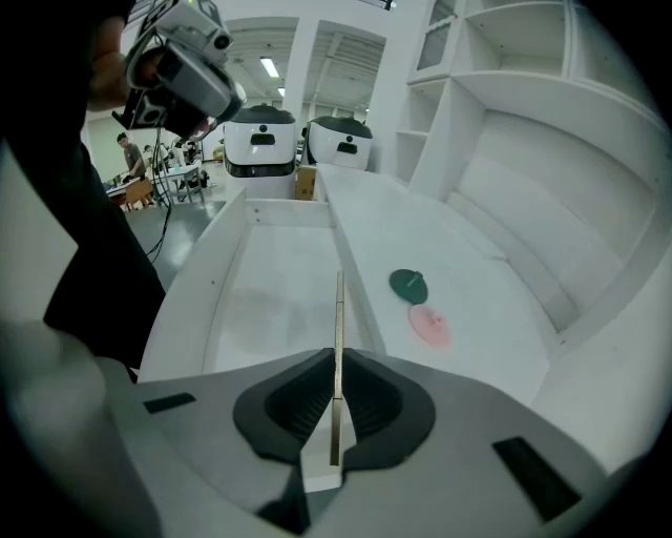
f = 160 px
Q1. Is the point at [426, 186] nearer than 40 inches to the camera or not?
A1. yes

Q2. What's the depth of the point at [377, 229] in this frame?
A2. 11.7 inches from the camera.

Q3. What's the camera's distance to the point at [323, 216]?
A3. Maybe 19.1 inches.

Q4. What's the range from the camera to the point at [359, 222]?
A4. About 12.0 inches from the camera.

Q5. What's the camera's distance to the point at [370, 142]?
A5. I'd estimate 44.8 inches.

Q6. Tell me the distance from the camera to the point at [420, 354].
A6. Its depth is about 5.5 inches.

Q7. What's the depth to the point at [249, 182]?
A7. Approximately 39.7 inches.

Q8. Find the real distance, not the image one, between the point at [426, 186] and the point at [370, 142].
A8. roughly 36.6 inches

